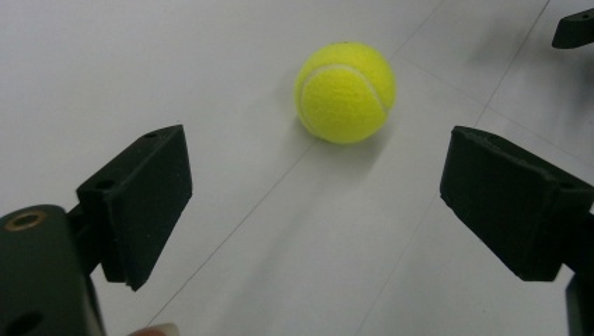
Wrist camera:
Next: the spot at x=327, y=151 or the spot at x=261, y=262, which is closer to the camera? The spot at x=261, y=262
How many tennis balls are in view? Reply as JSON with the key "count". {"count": 1}
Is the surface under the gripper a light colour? Yes, it's light.
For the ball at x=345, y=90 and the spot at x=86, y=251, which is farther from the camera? The ball at x=345, y=90
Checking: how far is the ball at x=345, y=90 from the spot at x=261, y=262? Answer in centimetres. 11.3 cm
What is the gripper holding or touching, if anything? Nothing; it's open and empty.
